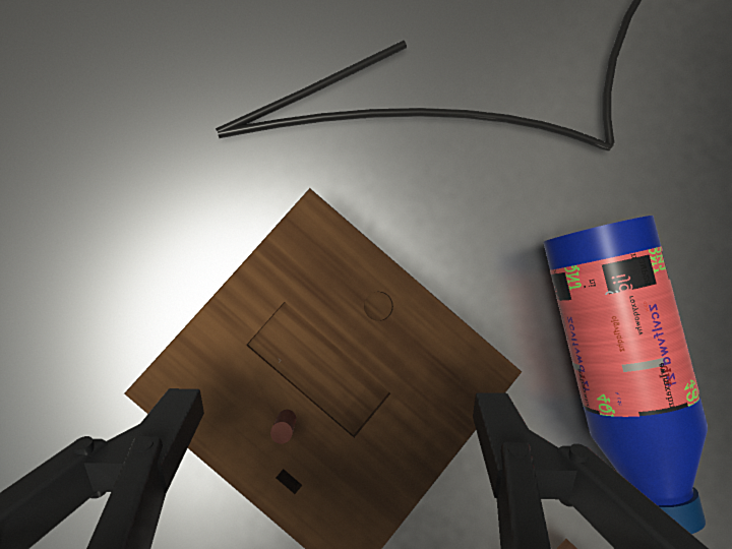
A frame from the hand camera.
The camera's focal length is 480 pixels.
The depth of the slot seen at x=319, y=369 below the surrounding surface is 4 millimeters.
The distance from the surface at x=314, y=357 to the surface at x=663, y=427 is 155 millimeters.
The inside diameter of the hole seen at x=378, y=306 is 13 millimeters.
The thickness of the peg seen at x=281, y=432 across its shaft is 8 millimeters.
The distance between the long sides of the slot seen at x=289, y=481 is 5 millimeters.
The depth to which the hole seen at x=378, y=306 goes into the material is 4 millimeters.
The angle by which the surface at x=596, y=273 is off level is 41°.
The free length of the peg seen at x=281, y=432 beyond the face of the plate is 23 millimeters.
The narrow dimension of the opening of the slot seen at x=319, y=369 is 24 millimeters.
